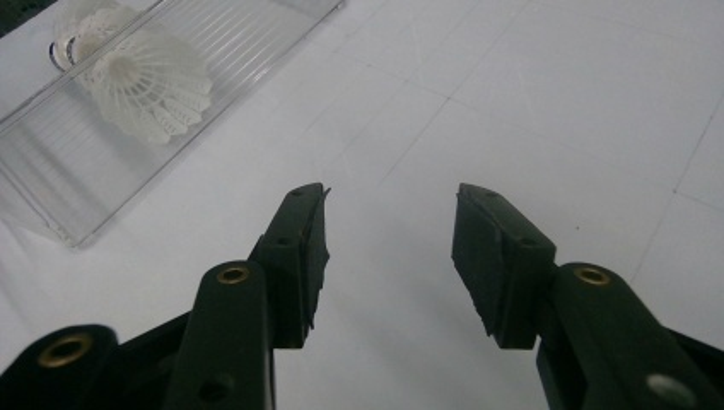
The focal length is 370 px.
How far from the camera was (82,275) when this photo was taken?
20.3 cm

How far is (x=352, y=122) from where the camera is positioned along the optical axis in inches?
8.79

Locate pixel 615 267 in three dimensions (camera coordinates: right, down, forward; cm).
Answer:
(11.0, 2.7, 16.0)

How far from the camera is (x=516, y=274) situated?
0.243 feet

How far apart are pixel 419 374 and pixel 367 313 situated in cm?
3.3

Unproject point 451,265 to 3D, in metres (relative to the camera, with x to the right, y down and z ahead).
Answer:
(0.042, 0.028, 0.172)

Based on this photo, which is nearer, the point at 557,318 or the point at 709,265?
the point at 557,318

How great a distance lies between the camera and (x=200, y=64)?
0.833ft

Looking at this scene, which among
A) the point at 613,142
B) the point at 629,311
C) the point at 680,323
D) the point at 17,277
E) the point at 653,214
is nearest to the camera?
the point at 629,311

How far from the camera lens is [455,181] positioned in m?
0.192

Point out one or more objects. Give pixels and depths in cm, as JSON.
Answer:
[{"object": "shuttlecock", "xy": [145, 84], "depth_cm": 25.8}]

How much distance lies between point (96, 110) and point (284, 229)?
0.267 m

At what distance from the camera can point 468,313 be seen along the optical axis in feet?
0.527

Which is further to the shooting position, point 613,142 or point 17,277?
point 17,277

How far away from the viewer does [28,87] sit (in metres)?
0.296

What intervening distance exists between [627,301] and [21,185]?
328mm

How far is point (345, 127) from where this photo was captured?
22.2 cm

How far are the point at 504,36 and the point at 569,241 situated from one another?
14.3 cm
